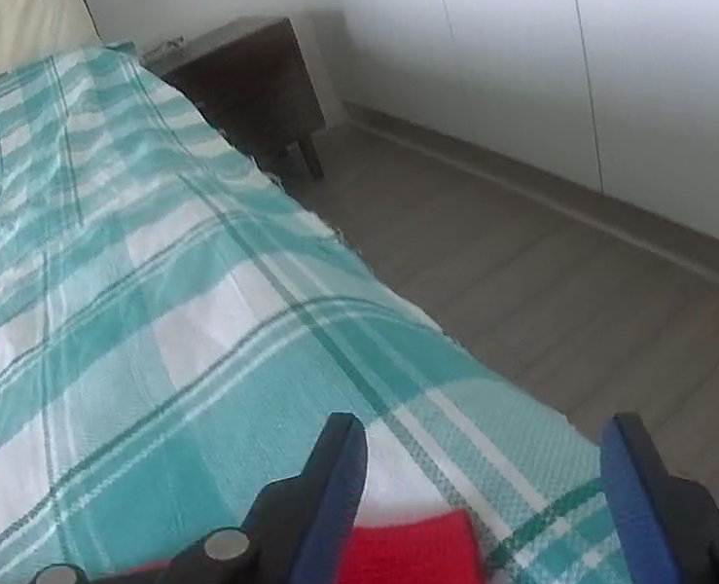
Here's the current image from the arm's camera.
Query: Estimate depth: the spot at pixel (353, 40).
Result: Estimated at 158.4 centimeters.
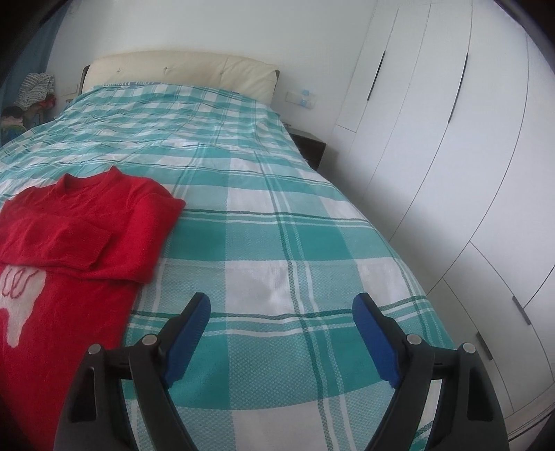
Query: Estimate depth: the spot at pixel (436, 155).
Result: Estimated at 77.3 centimeters.
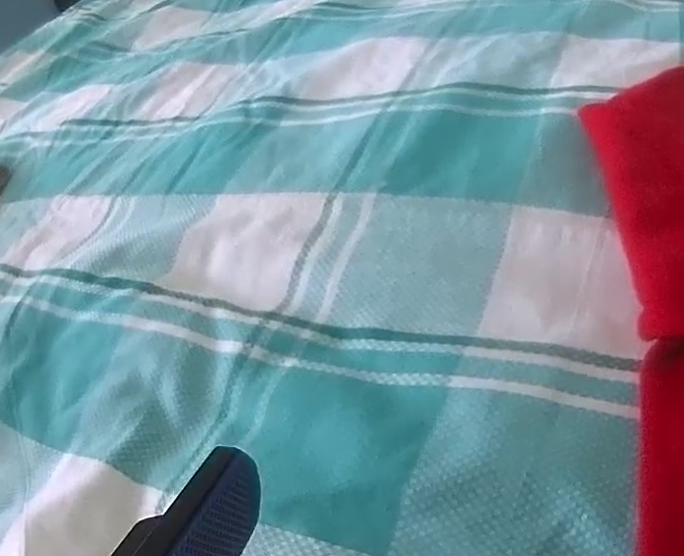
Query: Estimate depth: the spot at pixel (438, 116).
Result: Estimated at 32.9 centimeters.
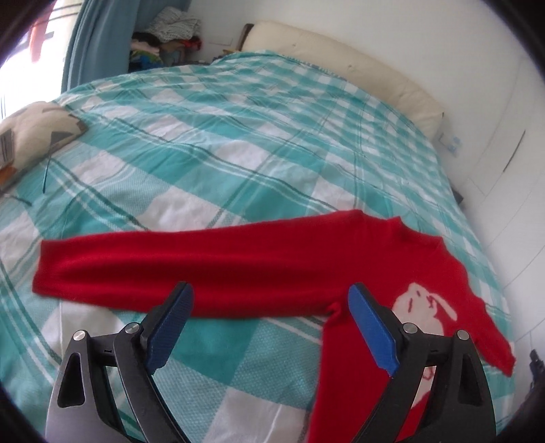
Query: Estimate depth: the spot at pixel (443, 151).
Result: Estimated at 127.3 centimeters.
